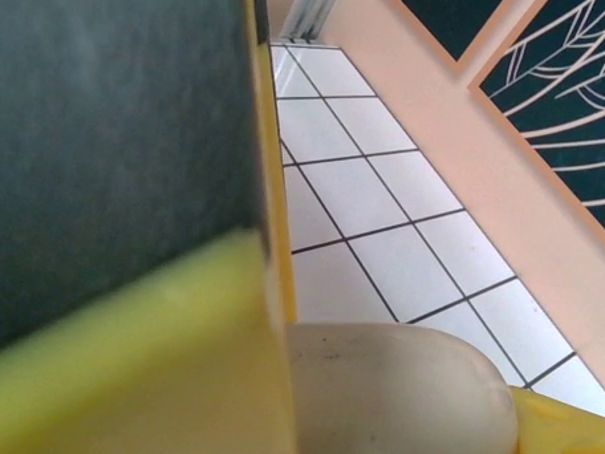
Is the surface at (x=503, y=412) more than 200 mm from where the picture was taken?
no
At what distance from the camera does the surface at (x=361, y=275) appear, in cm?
About 49.1 cm from the camera.
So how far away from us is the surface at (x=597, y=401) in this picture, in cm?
About 51.7 cm.
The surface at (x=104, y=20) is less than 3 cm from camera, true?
no
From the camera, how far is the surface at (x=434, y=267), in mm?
I'd say 540 mm.
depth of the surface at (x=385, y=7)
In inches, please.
26.7 in or so.
